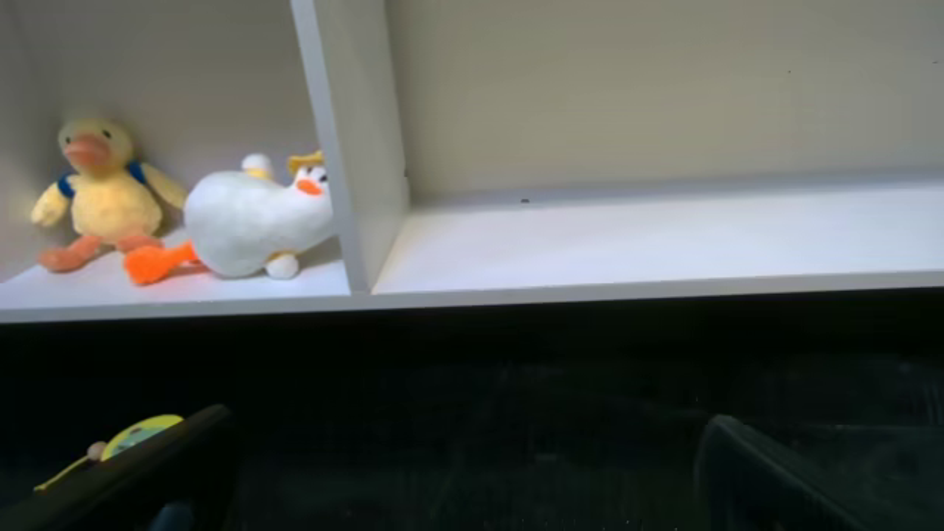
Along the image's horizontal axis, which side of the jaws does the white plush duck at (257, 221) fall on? left
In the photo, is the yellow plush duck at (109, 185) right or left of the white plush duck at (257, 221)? left
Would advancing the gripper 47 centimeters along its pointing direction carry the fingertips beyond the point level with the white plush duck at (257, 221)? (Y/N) Y
